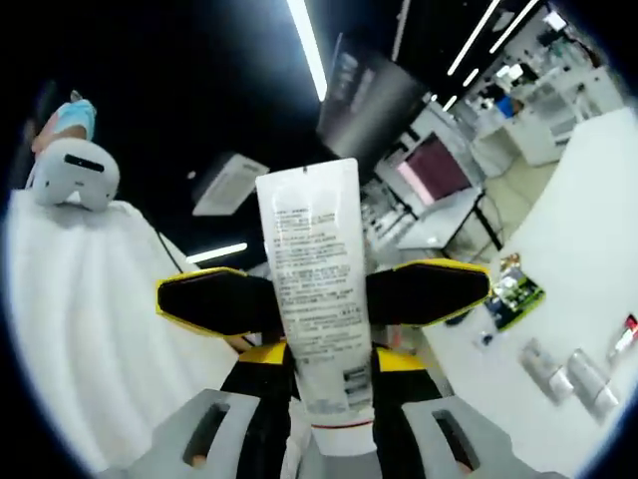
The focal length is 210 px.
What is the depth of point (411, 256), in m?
1.664
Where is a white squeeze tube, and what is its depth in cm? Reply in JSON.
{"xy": [309, 204], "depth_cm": 9.3}
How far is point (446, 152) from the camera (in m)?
0.538
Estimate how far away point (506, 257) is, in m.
0.393
